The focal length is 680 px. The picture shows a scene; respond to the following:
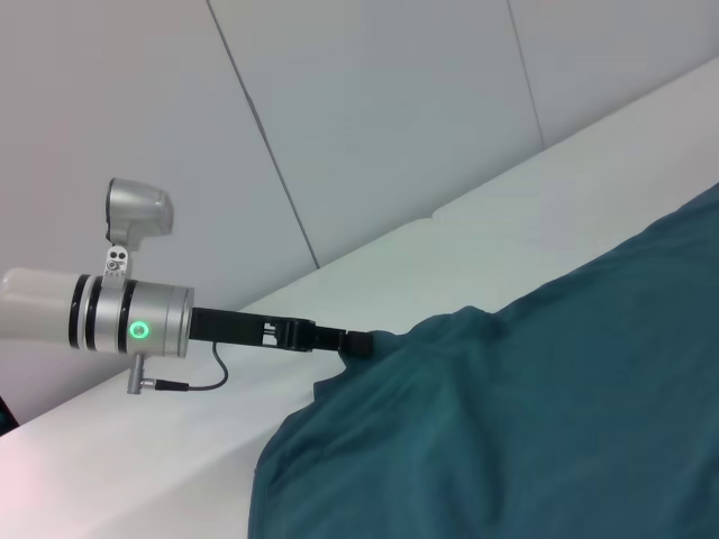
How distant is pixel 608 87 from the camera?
3.360 ft

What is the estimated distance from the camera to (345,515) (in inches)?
16.95

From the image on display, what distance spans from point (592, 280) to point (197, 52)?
1.648ft

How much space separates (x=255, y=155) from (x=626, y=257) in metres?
0.45

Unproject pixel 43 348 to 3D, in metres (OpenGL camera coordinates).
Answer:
(-0.372, -0.088, -0.792)

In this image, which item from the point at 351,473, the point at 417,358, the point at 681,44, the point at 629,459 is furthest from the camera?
the point at 681,44

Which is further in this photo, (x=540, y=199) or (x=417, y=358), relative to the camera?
(x=540, y=199)

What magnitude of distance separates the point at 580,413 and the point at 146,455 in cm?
37.8

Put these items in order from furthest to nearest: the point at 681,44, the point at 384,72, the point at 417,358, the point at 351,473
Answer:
the point at 681,44, the point at 384,72, the point at 417,358, the point at 351,473

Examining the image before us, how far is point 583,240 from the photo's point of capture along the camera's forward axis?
0.68 metres

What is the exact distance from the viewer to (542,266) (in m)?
0.66

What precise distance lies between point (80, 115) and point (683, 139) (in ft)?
2.28

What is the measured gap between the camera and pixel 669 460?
0.38 metres

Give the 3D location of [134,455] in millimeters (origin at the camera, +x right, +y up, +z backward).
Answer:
(-208, -165, -618)

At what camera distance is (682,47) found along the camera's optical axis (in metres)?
1.06

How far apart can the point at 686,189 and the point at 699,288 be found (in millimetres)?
209

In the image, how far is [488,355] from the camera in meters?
0.53

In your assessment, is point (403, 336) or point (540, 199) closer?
point (403, 336)

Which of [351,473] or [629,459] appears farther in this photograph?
[351,473]

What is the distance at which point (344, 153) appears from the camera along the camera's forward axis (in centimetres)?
88.1

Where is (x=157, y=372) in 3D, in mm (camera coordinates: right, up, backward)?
(-234, -112, -771)

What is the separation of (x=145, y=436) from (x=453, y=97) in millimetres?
581

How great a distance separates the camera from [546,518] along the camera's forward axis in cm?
37.3
